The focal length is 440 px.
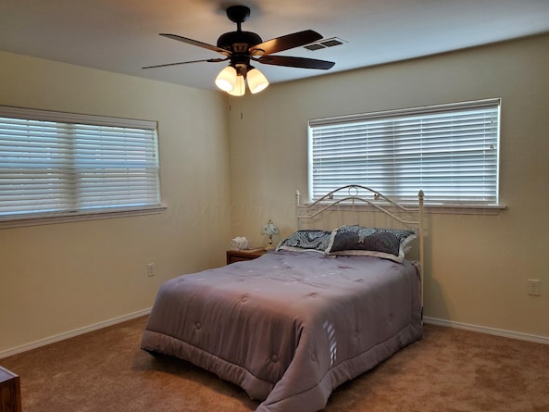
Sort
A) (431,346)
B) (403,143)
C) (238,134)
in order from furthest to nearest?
(238,134), (403,143), (431,346)

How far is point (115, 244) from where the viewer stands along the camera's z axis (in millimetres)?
4218

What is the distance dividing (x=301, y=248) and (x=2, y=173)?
2.61 metres

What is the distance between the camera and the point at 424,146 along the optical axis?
4.03 m

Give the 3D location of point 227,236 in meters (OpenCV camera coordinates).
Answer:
(-0.58, 0.38, 5.40)

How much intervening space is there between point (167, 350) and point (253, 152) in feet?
8.85

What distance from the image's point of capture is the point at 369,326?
9.80 feet

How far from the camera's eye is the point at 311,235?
428 cm

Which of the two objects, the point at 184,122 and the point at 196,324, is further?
the point at 184,122

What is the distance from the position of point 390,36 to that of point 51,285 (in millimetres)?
3411

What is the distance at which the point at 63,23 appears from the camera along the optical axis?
2842 millimetres

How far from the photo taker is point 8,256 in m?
3.48

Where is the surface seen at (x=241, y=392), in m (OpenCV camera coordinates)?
(-0.21, 1.17, 2.76)

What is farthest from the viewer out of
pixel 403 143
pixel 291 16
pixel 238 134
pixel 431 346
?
pixel 238 134

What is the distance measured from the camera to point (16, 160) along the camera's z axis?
3513 millimetres

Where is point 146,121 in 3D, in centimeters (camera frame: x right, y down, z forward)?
(-130, -85, 446)

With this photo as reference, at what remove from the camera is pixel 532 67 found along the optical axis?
346 cm

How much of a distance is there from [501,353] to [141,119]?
3778 mm

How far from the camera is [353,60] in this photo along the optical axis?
13.0ft

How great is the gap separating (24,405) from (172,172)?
263cm

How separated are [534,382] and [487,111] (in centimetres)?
211

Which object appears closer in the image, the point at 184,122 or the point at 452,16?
the point at 452,16

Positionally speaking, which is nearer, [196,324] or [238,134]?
[196,324]
